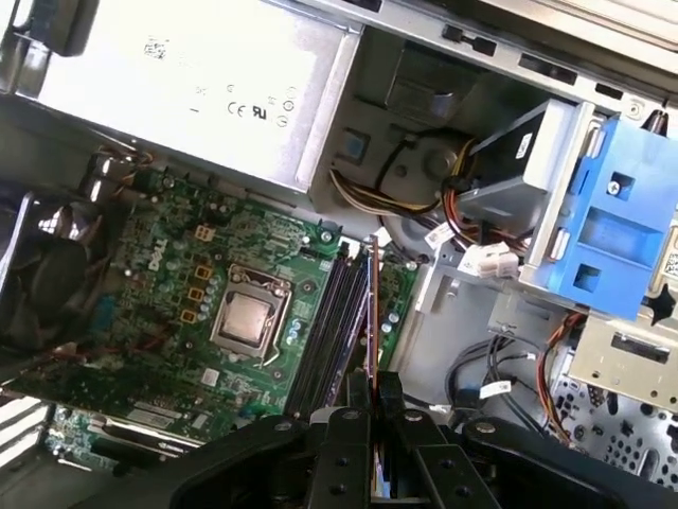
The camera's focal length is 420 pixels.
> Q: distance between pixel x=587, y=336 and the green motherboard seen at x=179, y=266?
11.2 inches
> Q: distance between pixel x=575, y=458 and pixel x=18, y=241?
9.0 inches
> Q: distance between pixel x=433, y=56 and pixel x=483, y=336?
9.8 inches
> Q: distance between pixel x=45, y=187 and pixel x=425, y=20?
8.5 inches
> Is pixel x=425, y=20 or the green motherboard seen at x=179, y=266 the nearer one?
pixel x=425, y=20
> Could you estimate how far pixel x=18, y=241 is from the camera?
7.5 inches
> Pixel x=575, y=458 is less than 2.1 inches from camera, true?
nope
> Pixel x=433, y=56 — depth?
7.4 inches
